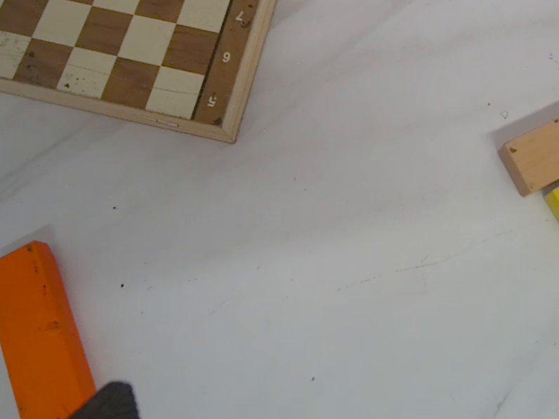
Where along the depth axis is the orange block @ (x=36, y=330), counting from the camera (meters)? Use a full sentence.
The orange block @ (x=36, y=330) sits 0.268 meters from the camera.

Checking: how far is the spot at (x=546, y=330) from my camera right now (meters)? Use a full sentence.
Along the camera's viewing axis, the spot at (x=546, y=330) is 0.236 meters out.

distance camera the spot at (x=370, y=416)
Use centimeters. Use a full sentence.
The distance between the lens and the spot at (x=370, y=416) is 24.6 centimeters.

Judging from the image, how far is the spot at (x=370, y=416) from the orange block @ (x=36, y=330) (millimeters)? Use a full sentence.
The distance of the spot at (x=370, y=416) from the orange block @ (x=36, y=330) is about 169 millimeters.

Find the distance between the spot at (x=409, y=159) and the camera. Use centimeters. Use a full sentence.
The distance between the lens and the spot at (x=409, y=159) is 26.5 centimeters.

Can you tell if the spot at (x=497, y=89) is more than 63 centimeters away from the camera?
Nope

